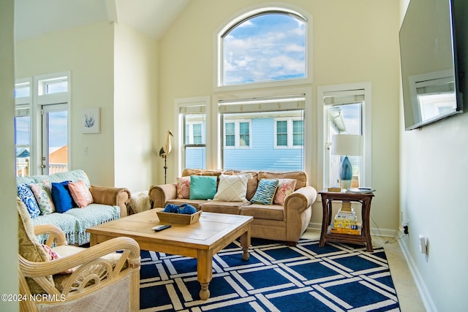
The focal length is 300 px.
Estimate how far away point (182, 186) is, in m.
4.465
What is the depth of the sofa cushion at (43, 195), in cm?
334.6
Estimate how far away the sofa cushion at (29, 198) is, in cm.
316.8
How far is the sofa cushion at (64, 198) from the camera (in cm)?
349.0
